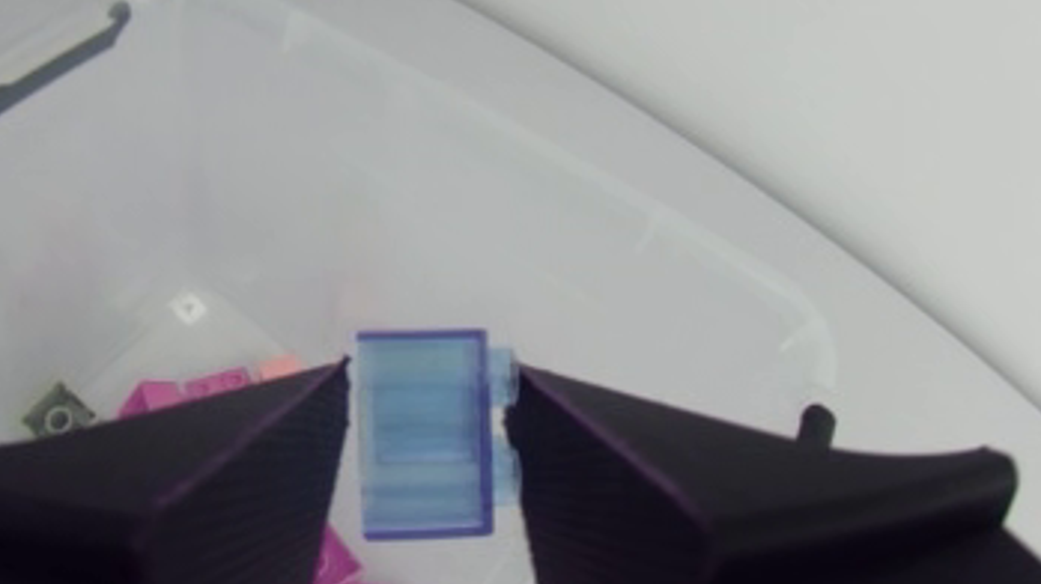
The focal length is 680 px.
* **the blue brick width (real):** 2.0 centimetres
* **the blue brick distance from lens:** 10.0 centimetres
